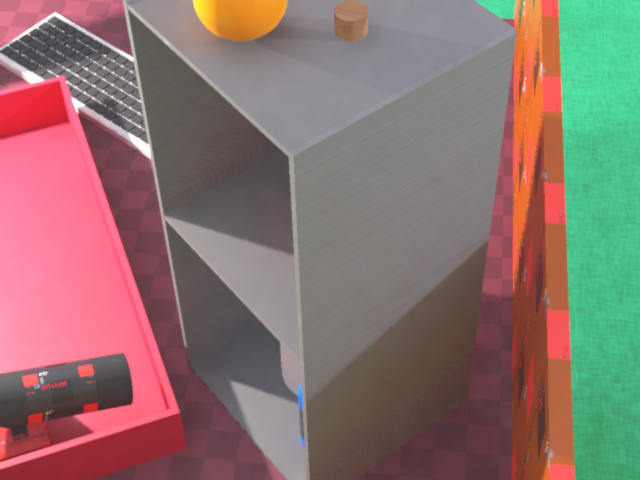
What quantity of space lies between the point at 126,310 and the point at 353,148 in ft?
2.069

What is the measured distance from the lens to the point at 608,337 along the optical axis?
2.430 m

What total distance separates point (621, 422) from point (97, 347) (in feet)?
4.066

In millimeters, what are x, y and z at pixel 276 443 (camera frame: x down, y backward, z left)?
(231, -1334, 49)

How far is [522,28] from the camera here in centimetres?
164.5

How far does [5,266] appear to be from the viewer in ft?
4.987

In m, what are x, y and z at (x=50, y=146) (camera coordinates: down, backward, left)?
(-0.133, -1.666, 0.382)

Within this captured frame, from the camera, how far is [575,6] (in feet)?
10.354

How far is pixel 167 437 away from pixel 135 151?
501 millimetres

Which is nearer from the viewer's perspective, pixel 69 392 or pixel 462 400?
pixel 69 392

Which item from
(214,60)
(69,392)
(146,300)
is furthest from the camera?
(146,300)

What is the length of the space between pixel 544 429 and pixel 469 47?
0.336m

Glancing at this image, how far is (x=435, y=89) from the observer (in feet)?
3.093

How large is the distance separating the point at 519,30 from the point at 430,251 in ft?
2.312

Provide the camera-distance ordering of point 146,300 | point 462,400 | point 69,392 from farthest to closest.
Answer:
point 146,300, point 462,400, point 69,392

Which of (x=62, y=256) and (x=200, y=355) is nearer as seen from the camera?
(x=200, y=355)

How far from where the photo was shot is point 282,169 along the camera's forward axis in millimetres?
1246

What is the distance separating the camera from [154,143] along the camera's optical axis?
3.712ft

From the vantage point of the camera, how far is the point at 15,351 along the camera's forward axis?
1430mm

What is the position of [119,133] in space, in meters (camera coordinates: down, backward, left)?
(-0.151, -1.666, 0.284)

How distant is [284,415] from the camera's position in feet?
4.458

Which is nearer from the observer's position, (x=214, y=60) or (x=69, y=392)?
(x=214, y=60)

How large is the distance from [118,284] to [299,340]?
501 millimetres
